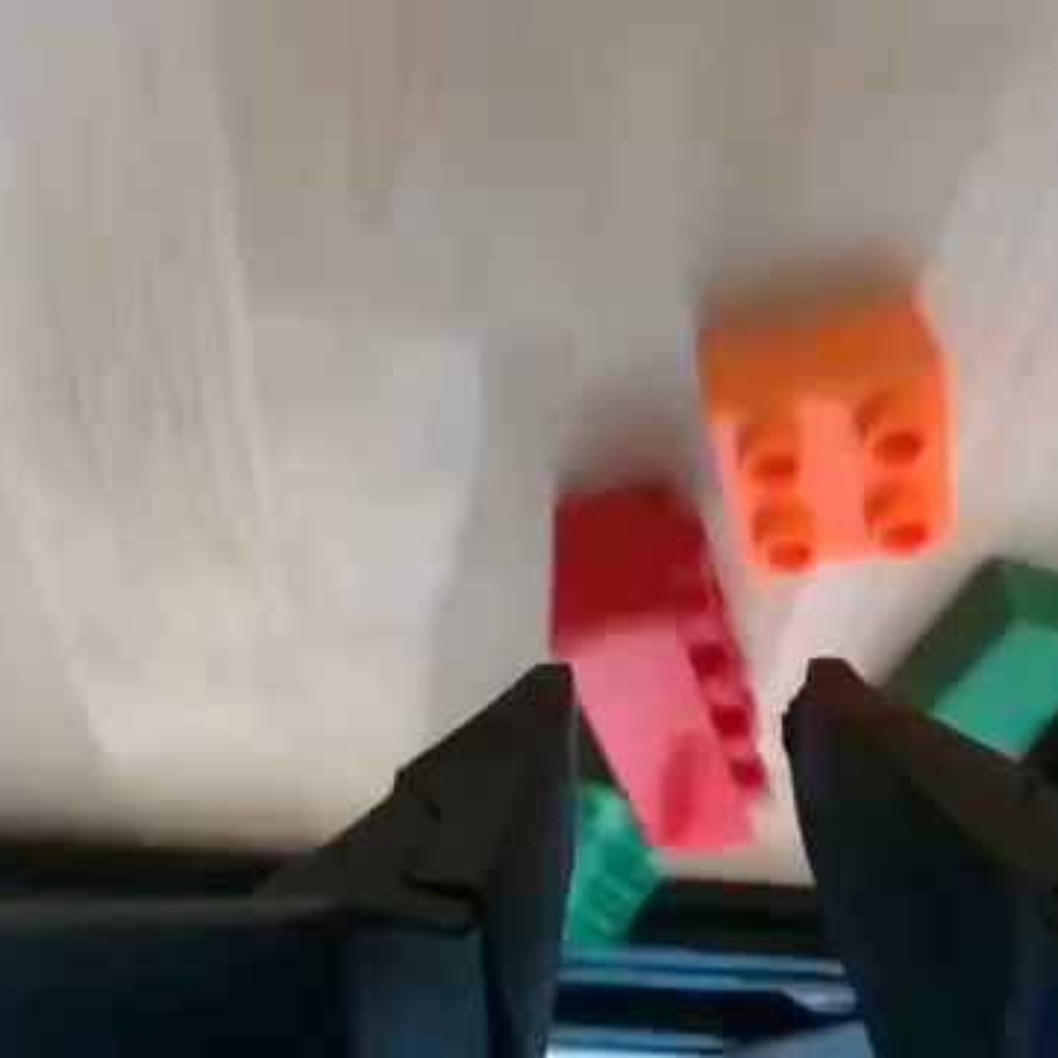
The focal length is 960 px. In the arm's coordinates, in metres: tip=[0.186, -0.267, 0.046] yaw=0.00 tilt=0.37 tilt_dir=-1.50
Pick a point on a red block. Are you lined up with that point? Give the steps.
Red block: pixel (645, 642)
Spot straight below the gripper: (639, 422)
Gap right in the image ≈ 0.000 m
Gap up in the image ≈ -0.020 m
Image right, in the arm's axes = (cos(yaw), sin(yaw)) = (cos(0.00), sin(0.00)) = (1.000, 0.000)
Image up, in the arm's axes = (-sin(yaw), cos(yaw)) = (0.000, 1.000)
Move = gap right × image right + gap up × image up = 0.000 × (1.000, 0.000) + (-0.020) × (0.000, 1.000) = (0.000, -0.020) m
Goal = tip + move = (0.186, -0.267) + (0.000, -0.020) = (0.186, -0.287) m
Length of the move = √(0.000² + (-0.020)²) = 0.02000 m
Lined up (within 0.02 m)? 0.02000 ≥ 0.02, so no
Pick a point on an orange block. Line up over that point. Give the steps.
Orange block: pixel (821, 383)
Spot straight below the gripper: (639, 422)
Gap right in the image ≈ 0.022 m
Gap up in the image ≈ 0.018 m
Image right, in the arm's axes = (cos(yaw), sin(yaw)) = (cos(0.00), sin(0.00)) = (1.000, 0.000)
Image up, in the arm's axes = (-sin(yaw), cos(yaw)) = (0.000, 1.000)
Move = gap right × image right + gap up × image up = 0.022 × (1.000, 0.000) + 0.018 × (0.000, 1.000) = (0.022, 0.018) m
Goal = tip + move = (0.186, -0.267) + (0.022, 0.018) = (0.208, -0.249) m
Length of the move = √(0.022² + 0.018²) = 0.028 m
Lined up before moving (within 0.02 m)? 0.028 ≥ 0.02, so no
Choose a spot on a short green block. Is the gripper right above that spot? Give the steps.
Short green block: pixel (1024, 642)
Spot straight below the gripper: (639, 422)
Gap right in the image ≈ 0.067 m
Gap up in the image ≈ -0.035 m
Image right, in the arm's axes = (cos(yaw), sin(yaw)) = (cos(0.00), sin(0.00)) = (1.000, 0.000)
Image up, in the arm's axes = (-sin(yaw), cos(yaw)) = (0.000, 1.000)
Move = gap right × image right + gap up × image up = 0.067 × (1.000, 0.000) + (-0.035) × (0.000, 1.000) = (0.067, -0.035) m
Goal = tip + move = (0.186, -0.267) + (0.067, -0.035) = (0.253, -0.302) m
Length of the move = √(0.067² + (-0.035)²) = 0.076 m
Lined up (within 0.02 m)? 0.076 ≥ 0.02, so no
